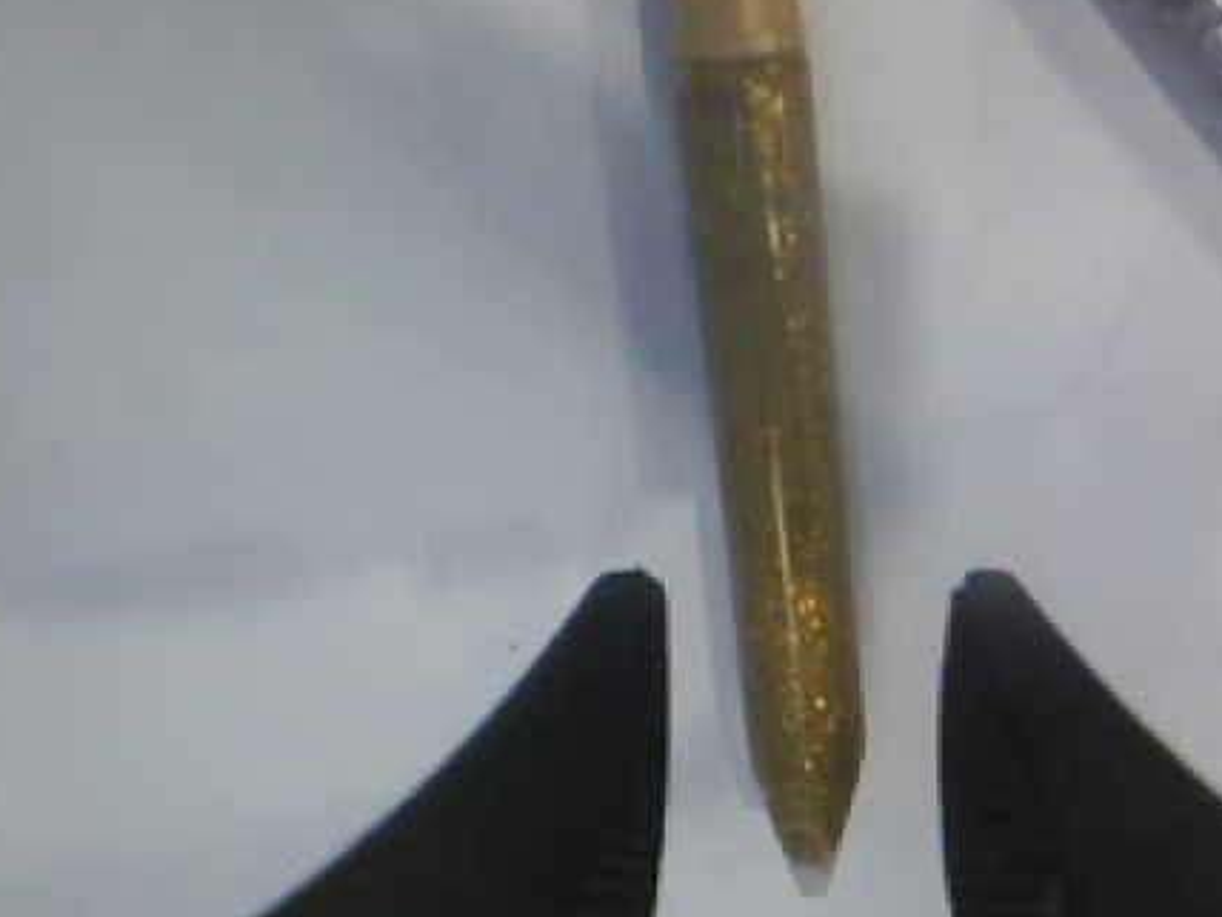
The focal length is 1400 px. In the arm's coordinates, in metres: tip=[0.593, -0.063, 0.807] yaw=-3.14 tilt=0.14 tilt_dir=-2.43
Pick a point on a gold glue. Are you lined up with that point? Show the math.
Gold glue: at (760, 295)
Spot straight below the gripper: (772, 504)
Error right in the image ≈ -0.001 m
Error up in the image ≈ 0.024 m
Image right, in the arm's axes = (cos(yaw), sin(yaw)) = (cos(-3.14), sin(-3.14)) = (-1.000, -0.002)
Image up, in the arm's axes = (-sin(yaw), cos(yaw)) = (0.002, -1.000)
Move = error right × image right + error up × image up = -0.001 × (-1.000, -0.002) + 0.024 × (0.002, -1.000) = (0.001, -0.024) m
Target = tip + move = (0.593, -0.063) + (0.001, -0.024) = (0.594, -0.087) m
Length of the move = √(0.001² + (-0.024)²) = 0.024 m
Lined up (within 0.02 m)? 0.024 ≥ 0.02, so no
